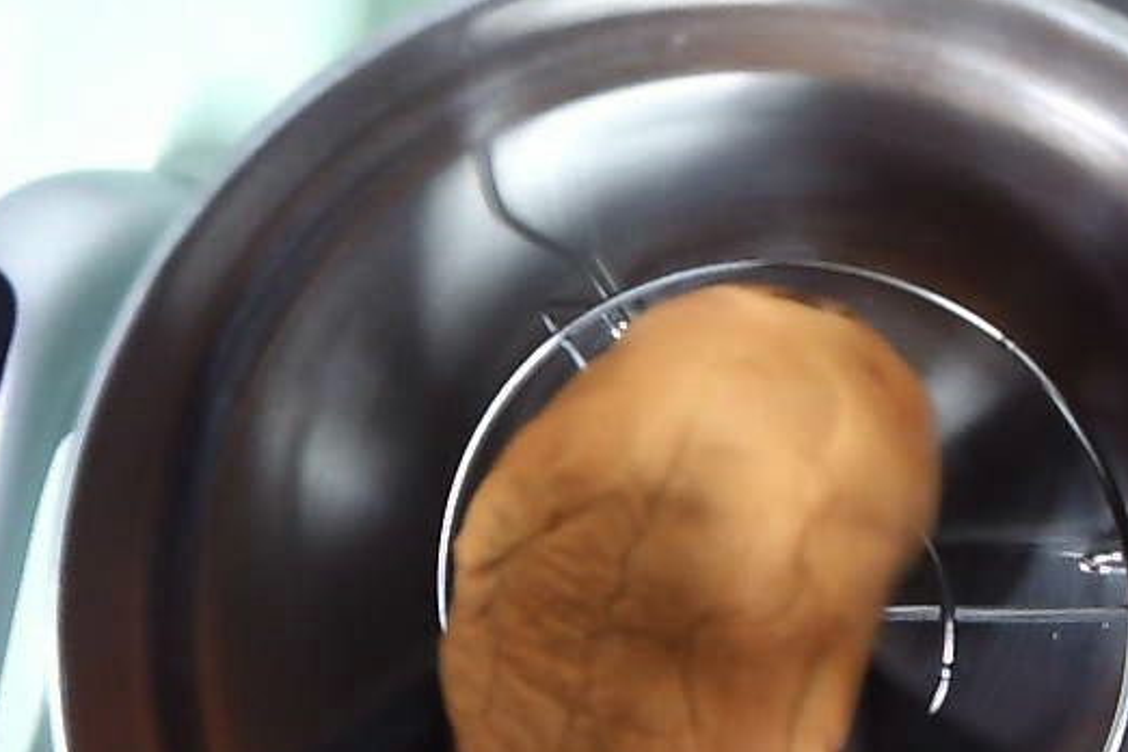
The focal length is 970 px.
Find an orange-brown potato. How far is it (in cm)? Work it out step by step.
Location: (675, 642)
Opposite edges: (454, 569), (855, 708)
Span in the image = √((855 - 454)² + (708 - 569)²) = 424 px
Real span ≈ 4.4 cm
Distance = focal length × real span / span in the image = 970 × 4.4 / 424 = 10.1 cm
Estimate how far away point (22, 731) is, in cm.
17.8
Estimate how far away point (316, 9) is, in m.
0.23
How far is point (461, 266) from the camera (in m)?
0.15
